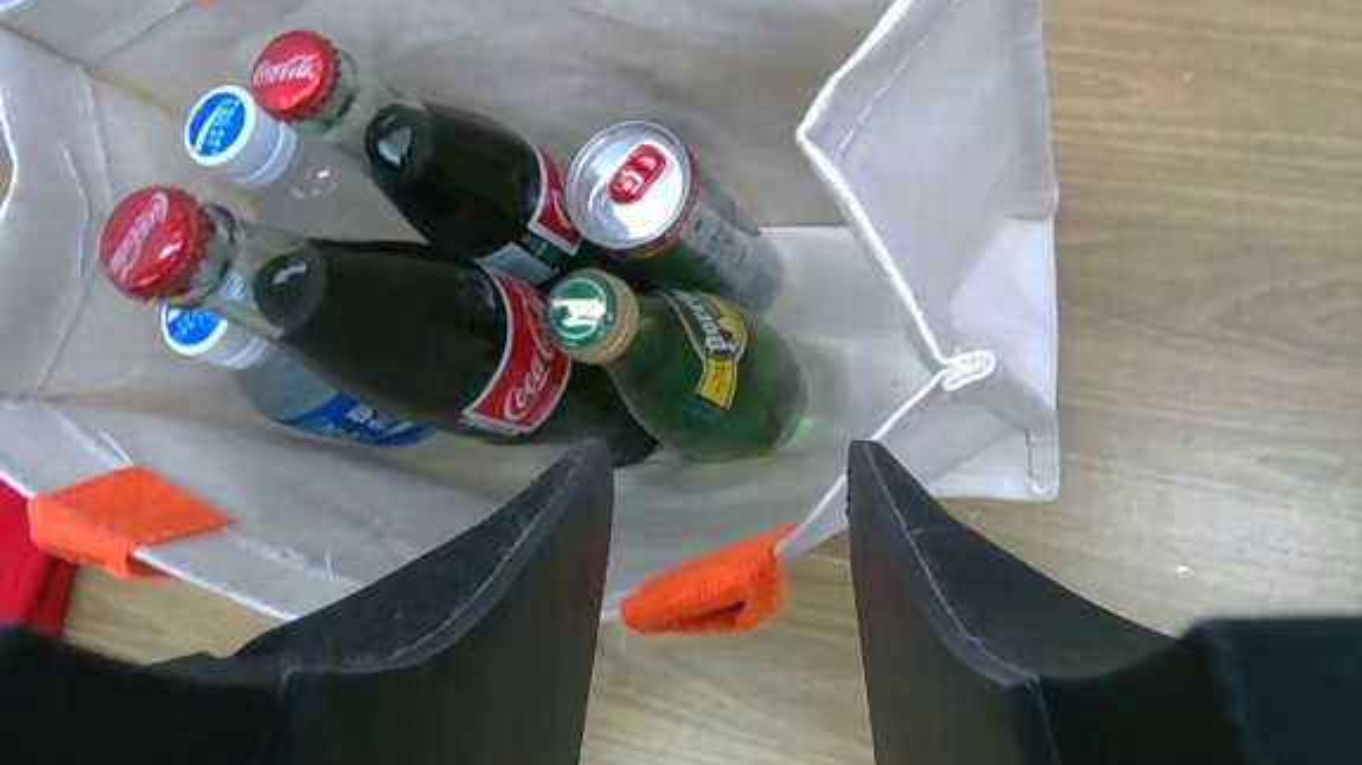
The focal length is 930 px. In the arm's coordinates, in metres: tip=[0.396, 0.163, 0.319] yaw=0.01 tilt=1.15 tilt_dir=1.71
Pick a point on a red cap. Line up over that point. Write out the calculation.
Red cap: pixel (155, 238)
Going straight down, the gripper lands at: (927, 541)
Error right in the image ~ -0.145 m
Error up in the image ~ 0.060 m
Image right, in the arm's axes = (cos(yaw), sin(yaw)) = (cos(0.01), sin(0.01)) = (1.000, 0.010)
Image up, in the arm's axes = (-sin(yaw), cos(yaw)) = (-0.010, 1.000)
Move = error right * image right + error up * image up = -0.145 * (1.000, 0.010) + 0.060 * (-0.010, 1.000) = (-0.146, 0.059) m
Target = tip + move = (0.396, 0.163) + (-0.146, 0.059) = (0.250, 0.222) m
Distance to move = sqrt((-0.146)**2 + 0.059**2) = 0.157 m
Lined up before moving (within 0.02 m)? 0.157 >= 0.02, so no
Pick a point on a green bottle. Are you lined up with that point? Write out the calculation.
Green bottle: pixel (702, 370)
Going straight down, the gripper lands at: (927, 541)
Error right in the image ~ -0.065 m
Error up in the image ~ 0.058 m
Image right, in the arm's axes = (cos(yaw), sin(yaw)) = (cos(0.01), sin(0.01)) = (1.000, 0.010)
Image up, in the arm's axes = (-sin(yaw), cos(yaw)) = (-0.010, 1.000)
Move = error right * image right + error up * image up = -0.065 * (1.000, 0.010) + 0.058 * (-0.010, 1.000) = (-0.066, 0.057) m
Target = tip + move = (0.396, 0.163) + (-0.066, 0.057) = (0.330, 0.220) m
Distance to move = sqrt((-0.066)**2 + 0.057**2) = 0.087 m
Lined up (within 0.02 m)? 0.087 >= 0.02, so no
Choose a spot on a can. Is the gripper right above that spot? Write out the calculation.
Can: pixel (645, 202)
Going straight down, the gripper lands at: (927, 541)
Error right in the image ~ -0.086 m
Error up in the image ~ 0.123 m
Image right, in the arm's axes = (cos(yaw), sin(yaw)) = (cos(0.01), sin(0.01)) = (1.000, 0.010)
Image up, in the arm's axes = (-sin(yaw), cos(yaw)) = (-0.010, 1.000)
Move = error right * image right + error up * image up = -0.086 * (1.000, 0.010) + 0.123 * (-0.010, 1.000) = (-0.087, 0.122) m
Target = tip + move = (0.396, 0.163) + (-0.087, 0.122) = (0.309, 0.285) m
Distance to move = sqrt((-0.087)**2 + 0.122**2) = 0.150 m
Lined up (within 0.02 m)? 0.150 >= 0.02, so no
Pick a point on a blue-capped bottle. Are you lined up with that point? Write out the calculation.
Blue-capped bottle: pixel (280, 387)
Going straight down, the gripper lands at: (927, 541)
Error right in the image ~ -0.208 m
Error up in the image ~ 0.051 m
Image right, in the arm's axes = (cos(yaw), sin(yaw)) = (cos(0.01), sin(0.01)) = (1.000, 0.010)
Image up, in the arm's axes = (-sin(yaw), cos(yaw)) = (-0.010, 1.000)
Move = error right * image right + error up * image up = -0.208 * (1.000, 0.010) + 0.051 * (-0.010, 1.000) = (-0.209, 0.049) m
Target = tip + move = (0.396, 0.163) + (-0.209, 0.049) = (0.187, 0.212) m
Distance to move = sqrt((-0.209)**2 + 0.049**2) = 0.215 m
Lined up (within 0.02 m)? 0.215 >= 0.02, so no
